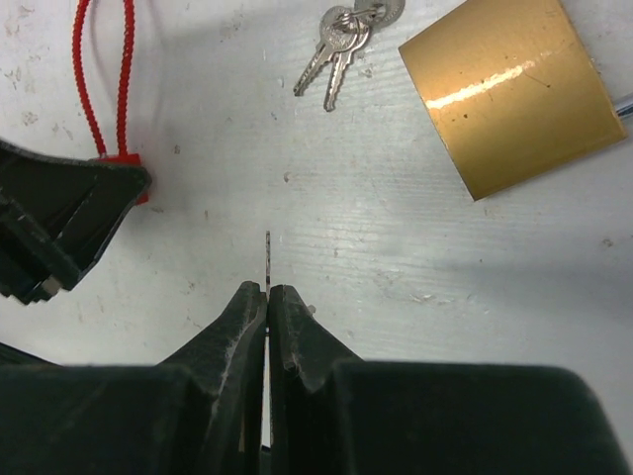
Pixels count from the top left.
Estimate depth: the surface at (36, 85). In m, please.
0.299 m

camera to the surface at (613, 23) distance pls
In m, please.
0.150 m

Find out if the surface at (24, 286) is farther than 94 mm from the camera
yep

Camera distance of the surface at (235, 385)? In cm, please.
6.8 cm

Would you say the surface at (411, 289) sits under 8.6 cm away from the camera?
nope

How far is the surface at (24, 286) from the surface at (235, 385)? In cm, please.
16.4 cm

